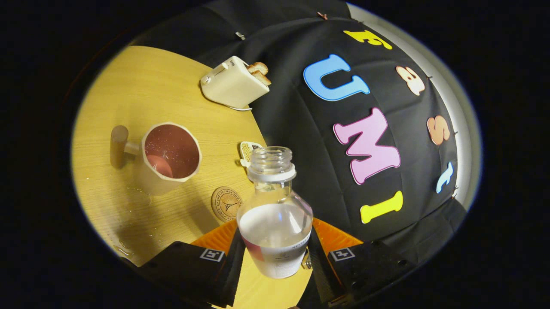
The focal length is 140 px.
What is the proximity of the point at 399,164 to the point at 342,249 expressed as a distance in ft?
2.59

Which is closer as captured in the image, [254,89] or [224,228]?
[224,228]

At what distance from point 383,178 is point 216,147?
30.62 inches

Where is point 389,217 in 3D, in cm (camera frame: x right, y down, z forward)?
(69.3, 41.5, 60.3)

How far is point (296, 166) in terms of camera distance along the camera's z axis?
27.60 inches

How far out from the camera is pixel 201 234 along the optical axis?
0.608 ft

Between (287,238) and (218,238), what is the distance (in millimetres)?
56

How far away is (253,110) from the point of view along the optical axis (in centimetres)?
71.1

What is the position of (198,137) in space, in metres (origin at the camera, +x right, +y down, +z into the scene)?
(-0.199, -0.065, 0.308)

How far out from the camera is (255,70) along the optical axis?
379 mm

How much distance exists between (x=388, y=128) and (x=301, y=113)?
476 mm

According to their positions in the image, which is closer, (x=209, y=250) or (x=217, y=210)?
(x=209, y=250)

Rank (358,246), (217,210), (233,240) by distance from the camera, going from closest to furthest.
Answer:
1. (358,246)
2. (233,240)
3. (217,210)

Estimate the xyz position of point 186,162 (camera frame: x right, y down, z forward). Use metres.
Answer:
(-0.127, 0.003, 0.166)

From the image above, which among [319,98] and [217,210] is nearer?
[217,210]

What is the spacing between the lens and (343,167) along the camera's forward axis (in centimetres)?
64.3

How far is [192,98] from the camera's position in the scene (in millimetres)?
339

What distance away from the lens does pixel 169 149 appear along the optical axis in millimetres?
166

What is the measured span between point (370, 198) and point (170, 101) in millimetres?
963

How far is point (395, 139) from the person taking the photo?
545mm

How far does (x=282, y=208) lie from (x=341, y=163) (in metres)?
0.63

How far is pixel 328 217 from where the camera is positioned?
27.66 inches

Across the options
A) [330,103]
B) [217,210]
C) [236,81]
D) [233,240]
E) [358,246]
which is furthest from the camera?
[330,103]
